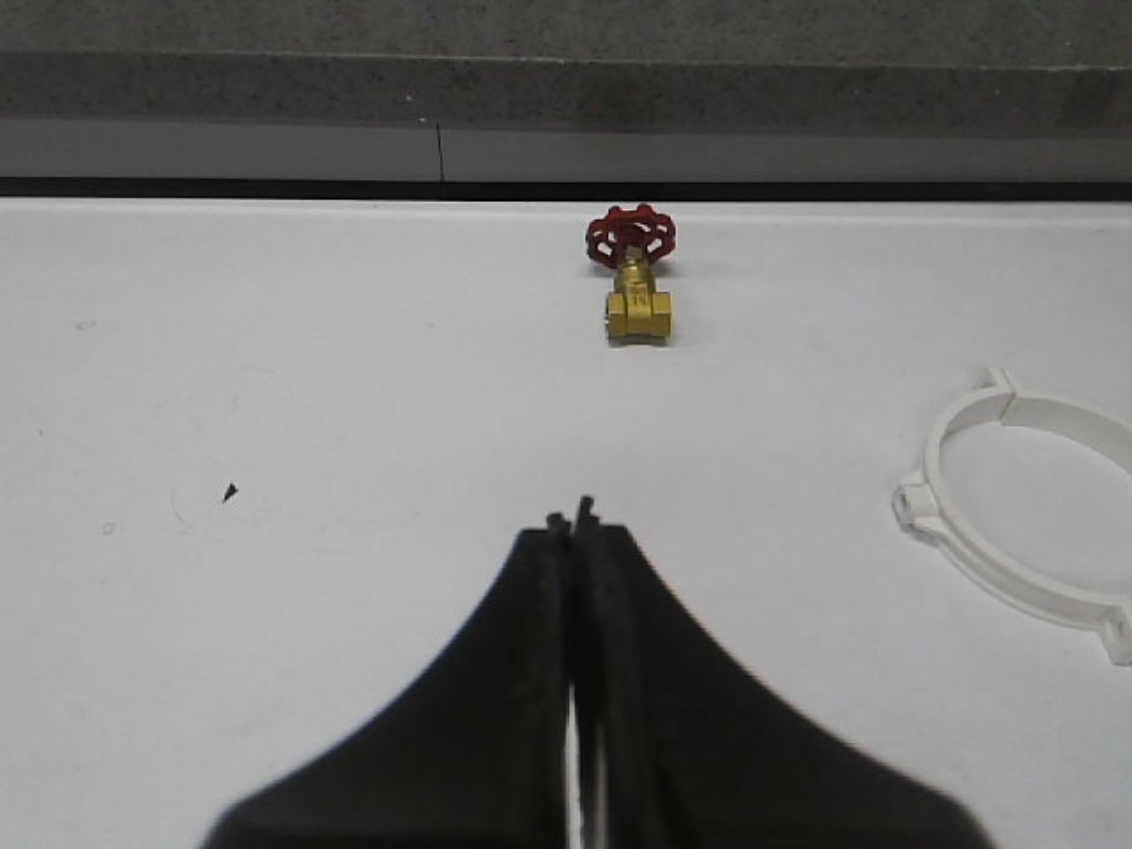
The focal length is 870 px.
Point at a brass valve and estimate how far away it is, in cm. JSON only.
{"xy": [627, 239], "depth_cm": 49.3}
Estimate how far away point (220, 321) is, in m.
0.479
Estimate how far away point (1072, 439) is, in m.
0.438
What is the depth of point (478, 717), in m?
0.073
